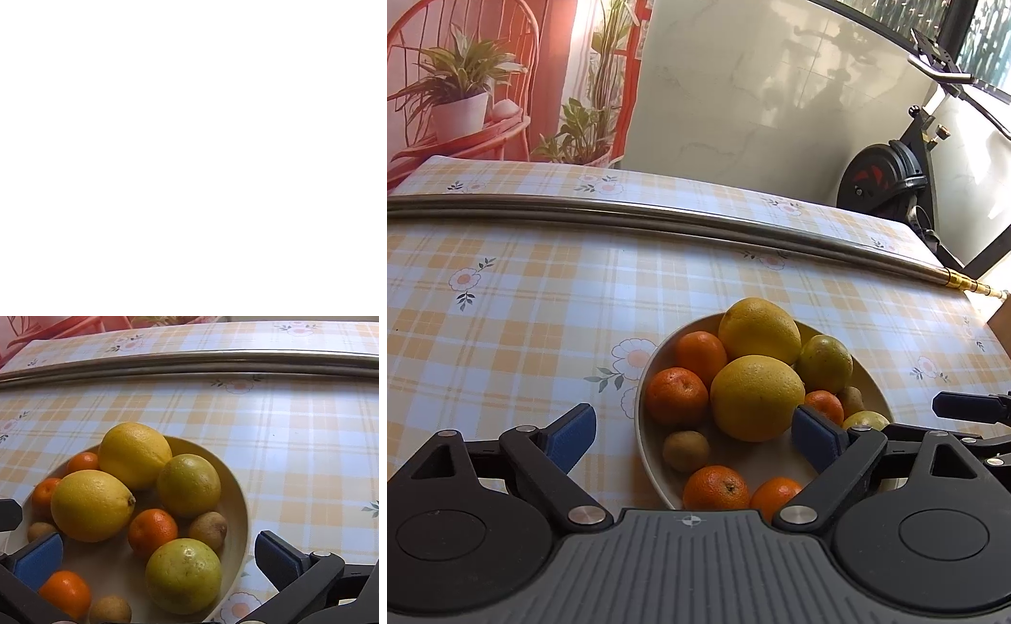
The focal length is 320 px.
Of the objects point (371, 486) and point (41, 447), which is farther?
point (41, 447)

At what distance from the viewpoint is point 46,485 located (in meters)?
0.253

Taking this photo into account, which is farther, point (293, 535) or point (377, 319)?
point (377, 319)

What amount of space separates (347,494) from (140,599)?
6.94 inches

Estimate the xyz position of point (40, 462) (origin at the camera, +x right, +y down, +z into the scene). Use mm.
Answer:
(-167, -8, 337)

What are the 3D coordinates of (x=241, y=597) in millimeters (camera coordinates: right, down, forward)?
(35, 83, 199)

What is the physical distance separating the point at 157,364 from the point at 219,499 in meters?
0.227

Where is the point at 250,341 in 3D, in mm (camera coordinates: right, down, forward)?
(89, -179, 424)

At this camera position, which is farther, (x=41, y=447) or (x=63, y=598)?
(x=41, y=447)

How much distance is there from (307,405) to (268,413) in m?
0.043

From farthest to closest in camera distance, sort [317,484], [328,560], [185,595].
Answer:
1. [317,484]
2. [185,595]
3. [328,560]

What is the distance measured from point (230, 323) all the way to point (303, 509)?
1.179ft

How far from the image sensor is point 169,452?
0.839ft

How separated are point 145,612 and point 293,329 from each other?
425mm

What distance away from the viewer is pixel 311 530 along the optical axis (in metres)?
0.224

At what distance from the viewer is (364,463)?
0.251 metres

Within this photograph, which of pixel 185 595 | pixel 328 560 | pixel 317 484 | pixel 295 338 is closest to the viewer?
pixel 328 560

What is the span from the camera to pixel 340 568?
8.2cm

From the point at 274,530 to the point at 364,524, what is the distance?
0.071m

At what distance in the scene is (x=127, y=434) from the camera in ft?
0.815

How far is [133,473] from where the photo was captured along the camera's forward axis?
243mm

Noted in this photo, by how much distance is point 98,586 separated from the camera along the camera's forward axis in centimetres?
22.0

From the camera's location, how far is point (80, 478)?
0.224 meters
